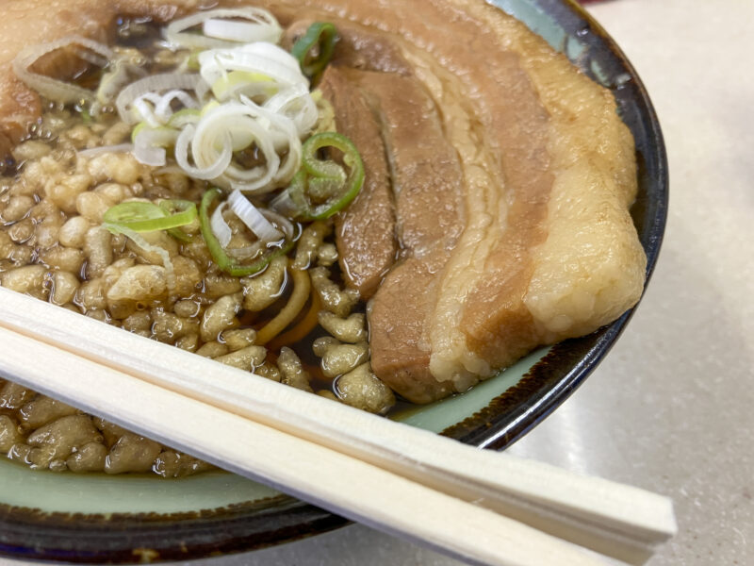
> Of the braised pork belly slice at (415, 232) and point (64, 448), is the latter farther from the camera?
nope
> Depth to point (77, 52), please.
Approximately 0.199 meters.
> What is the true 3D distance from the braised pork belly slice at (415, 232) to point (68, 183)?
It comes to 0.077 meters.
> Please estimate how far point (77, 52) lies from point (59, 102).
About 0.017 meters, straight-line.
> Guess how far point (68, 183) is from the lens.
0.168 meters.
